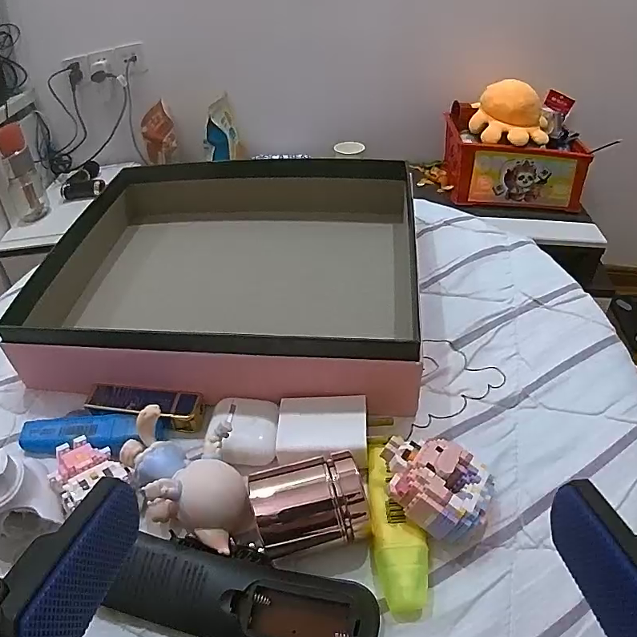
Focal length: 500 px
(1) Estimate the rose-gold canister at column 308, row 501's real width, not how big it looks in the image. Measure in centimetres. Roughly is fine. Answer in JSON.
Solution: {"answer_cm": 5}
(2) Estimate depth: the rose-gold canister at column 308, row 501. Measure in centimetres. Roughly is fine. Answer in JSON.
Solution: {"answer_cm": 22}
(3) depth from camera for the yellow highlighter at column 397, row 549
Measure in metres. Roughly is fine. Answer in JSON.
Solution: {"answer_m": 0.22}
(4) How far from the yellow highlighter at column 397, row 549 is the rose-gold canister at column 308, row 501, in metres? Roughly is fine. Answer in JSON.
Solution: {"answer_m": 0.05}
